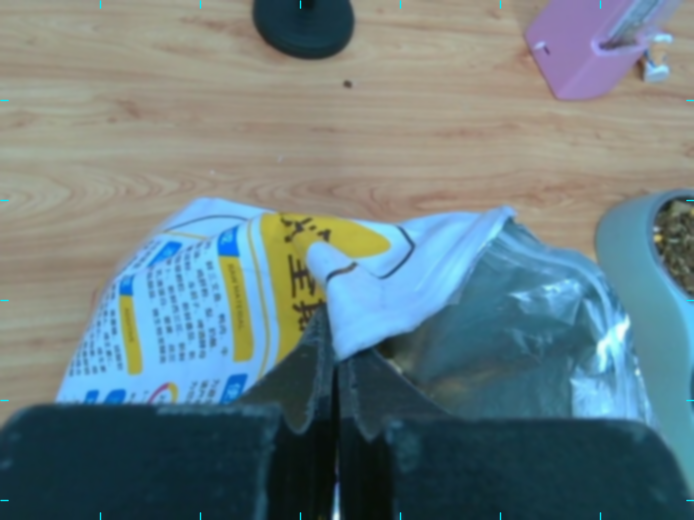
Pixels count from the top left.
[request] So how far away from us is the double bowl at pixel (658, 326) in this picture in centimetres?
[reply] 44.3
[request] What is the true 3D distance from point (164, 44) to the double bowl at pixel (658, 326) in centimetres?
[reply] 55.2
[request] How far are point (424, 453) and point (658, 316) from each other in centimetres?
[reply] 50.2
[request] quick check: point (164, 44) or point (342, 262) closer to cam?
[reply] point (342, 262)
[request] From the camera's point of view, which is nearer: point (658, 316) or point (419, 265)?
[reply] point (419, 265)
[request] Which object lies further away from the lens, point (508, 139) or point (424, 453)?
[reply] point (508, 139)
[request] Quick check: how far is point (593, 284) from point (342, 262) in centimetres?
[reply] 9.7
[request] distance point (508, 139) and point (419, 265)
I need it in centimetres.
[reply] 42.5
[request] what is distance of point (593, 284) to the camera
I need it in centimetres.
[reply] 17.4
